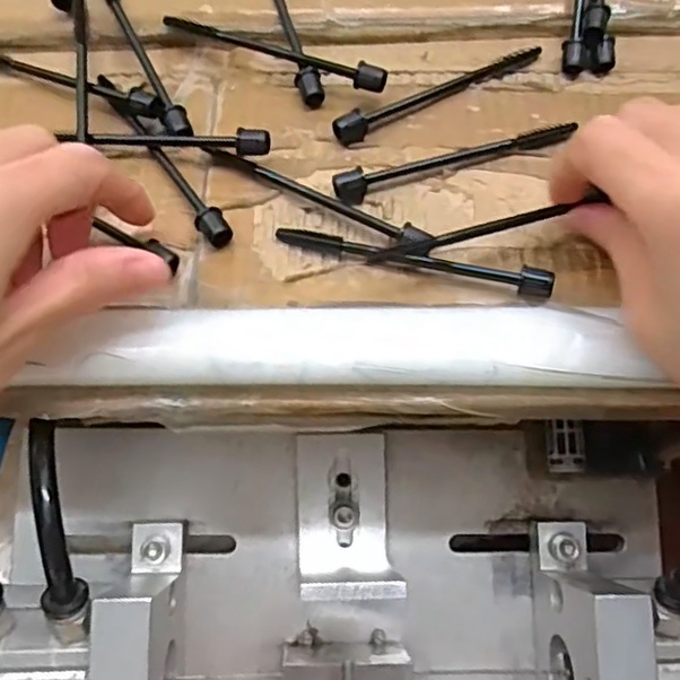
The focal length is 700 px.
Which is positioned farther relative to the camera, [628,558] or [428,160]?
[628,558]

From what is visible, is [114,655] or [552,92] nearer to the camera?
[114,655]

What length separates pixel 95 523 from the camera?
0.976 feet

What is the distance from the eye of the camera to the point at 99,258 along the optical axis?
209 mm

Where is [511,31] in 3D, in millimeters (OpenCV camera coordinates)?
(75, -136, 309)

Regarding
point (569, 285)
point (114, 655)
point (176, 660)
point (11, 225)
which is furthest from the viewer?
point (176, 660)

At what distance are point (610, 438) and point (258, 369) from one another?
6.02 inches

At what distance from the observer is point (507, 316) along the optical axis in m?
0.233

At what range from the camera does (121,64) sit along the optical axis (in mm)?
305

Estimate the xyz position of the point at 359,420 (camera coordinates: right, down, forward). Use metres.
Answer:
(0.007, 0.027, 0.238)

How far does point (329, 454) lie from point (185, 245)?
0.107 m

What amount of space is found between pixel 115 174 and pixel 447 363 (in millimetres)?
122

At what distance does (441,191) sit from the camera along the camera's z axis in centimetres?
27.2

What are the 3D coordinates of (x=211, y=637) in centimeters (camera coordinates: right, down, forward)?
(-5.3, 12.3, 29.0)

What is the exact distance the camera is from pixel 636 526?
308 mm

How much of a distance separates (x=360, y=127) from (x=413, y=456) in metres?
0.140

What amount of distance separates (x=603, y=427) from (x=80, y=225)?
0.710ft

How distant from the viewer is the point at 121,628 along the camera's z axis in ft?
0.738

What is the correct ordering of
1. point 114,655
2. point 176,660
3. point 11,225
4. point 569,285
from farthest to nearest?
point 176,660
point 569,285
point 114,655
point 11,225

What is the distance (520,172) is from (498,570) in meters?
0.166

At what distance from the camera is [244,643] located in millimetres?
290

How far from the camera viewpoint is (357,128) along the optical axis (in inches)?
10.93

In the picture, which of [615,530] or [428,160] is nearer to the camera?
[428,160]
